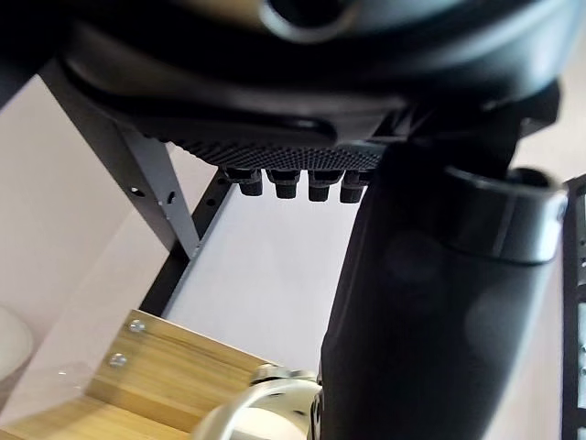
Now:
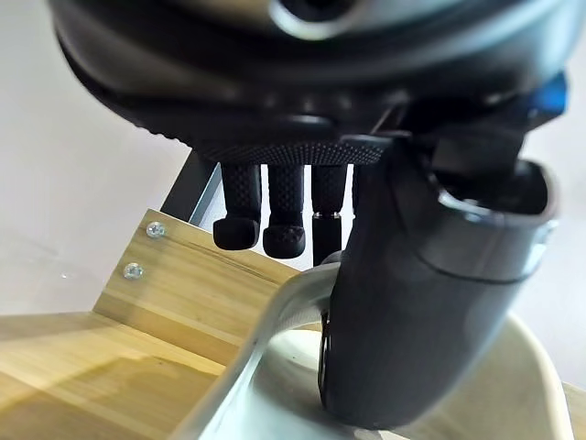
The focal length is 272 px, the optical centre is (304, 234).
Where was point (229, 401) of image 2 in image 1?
out of view
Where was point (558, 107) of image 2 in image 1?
on the gripper
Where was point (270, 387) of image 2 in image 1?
out of view
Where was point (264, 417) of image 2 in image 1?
out of view
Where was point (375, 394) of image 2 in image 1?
out of view
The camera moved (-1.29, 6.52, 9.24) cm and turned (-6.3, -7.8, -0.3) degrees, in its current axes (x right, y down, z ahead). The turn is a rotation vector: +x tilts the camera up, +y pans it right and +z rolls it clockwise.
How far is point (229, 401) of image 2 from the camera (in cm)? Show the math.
Match in image 1: out of view, so can't triangulate
Estimated depth ≈ 8.5 cm
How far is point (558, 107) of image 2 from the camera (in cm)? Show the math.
Match in image 1: it moves with the camera, so can't triangulate
Estimated depth ≈ 4.5 cm
